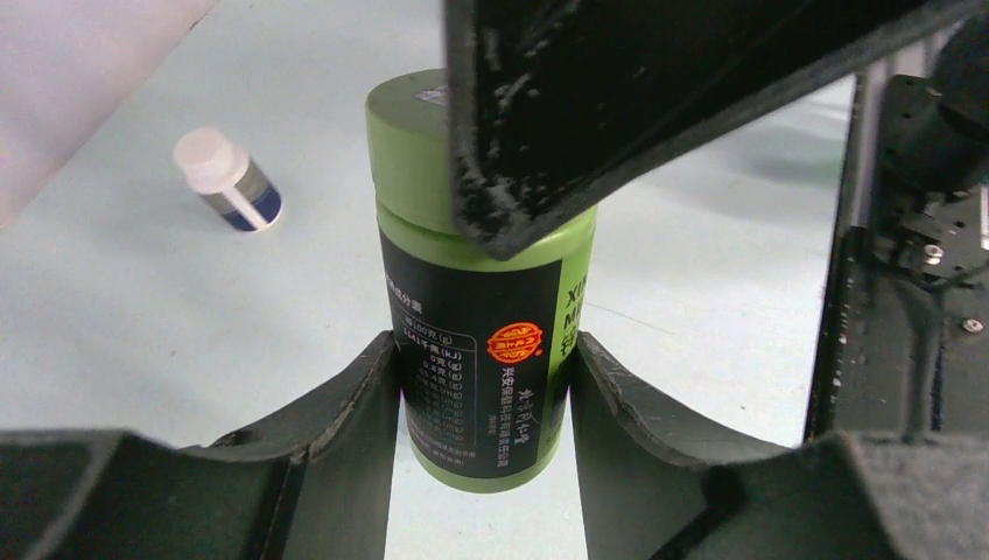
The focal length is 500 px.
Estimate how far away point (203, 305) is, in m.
0.41
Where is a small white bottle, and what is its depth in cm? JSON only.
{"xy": [224, 177], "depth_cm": 38.4}
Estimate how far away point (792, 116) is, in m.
0.45
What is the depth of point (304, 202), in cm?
45.3
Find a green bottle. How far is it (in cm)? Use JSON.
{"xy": [485, 312], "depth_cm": 10.8}
